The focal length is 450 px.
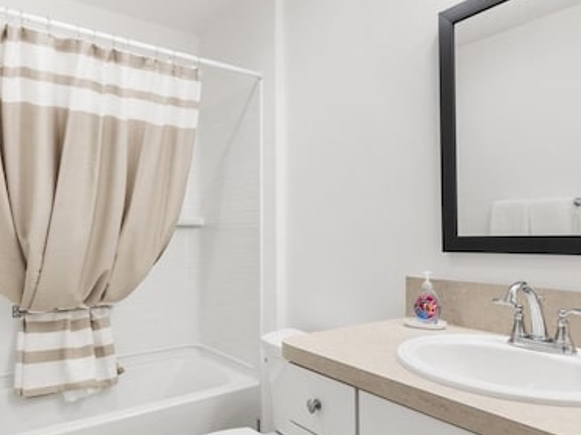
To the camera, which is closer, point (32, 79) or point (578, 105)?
point (578, 105)

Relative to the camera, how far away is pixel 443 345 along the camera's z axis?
3.64 ft

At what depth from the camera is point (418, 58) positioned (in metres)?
1.53

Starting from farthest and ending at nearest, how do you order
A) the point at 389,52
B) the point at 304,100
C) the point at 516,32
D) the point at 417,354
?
1. the point at 304,100
2. the point at 389,52
3. the point at 516,32
4. the point at 417,354

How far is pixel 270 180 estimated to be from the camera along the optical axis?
7.41 feet

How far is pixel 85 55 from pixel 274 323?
1426 mm

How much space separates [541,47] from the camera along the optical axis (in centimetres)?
121

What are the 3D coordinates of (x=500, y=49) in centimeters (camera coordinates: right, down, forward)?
(61, -48, 130)

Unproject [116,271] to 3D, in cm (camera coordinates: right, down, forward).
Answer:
(-78, 25, 204)

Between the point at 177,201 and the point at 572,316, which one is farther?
the point at 177,201

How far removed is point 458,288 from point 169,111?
150 cm

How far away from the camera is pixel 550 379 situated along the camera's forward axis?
967 millimetres

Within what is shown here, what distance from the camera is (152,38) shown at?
2808 millimetres

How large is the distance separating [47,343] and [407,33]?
6.58 ft

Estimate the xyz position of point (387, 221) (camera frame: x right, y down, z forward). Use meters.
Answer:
(0.36, 0.02, 1.63)

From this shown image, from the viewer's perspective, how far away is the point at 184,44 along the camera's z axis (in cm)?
291

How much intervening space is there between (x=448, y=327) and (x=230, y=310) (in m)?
1.49

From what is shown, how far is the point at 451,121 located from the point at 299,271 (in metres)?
0.99

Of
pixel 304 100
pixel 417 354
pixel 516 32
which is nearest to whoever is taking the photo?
pixel 417 354

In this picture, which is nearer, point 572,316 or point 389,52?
point 572,316

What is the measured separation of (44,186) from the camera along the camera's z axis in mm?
1808

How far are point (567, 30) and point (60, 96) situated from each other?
71.0 inches

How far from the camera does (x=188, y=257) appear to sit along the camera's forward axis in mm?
2871
